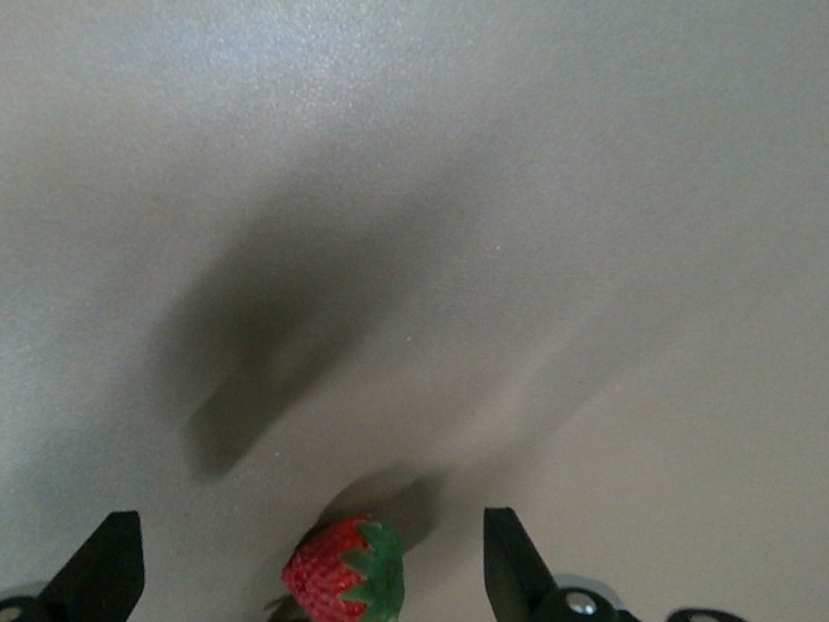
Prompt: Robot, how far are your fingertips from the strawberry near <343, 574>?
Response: 1.7 cm.

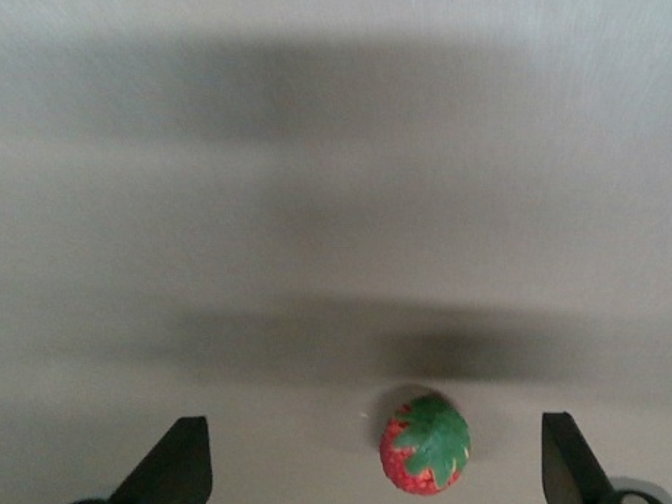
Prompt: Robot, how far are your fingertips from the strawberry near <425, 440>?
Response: 3.1 cm.

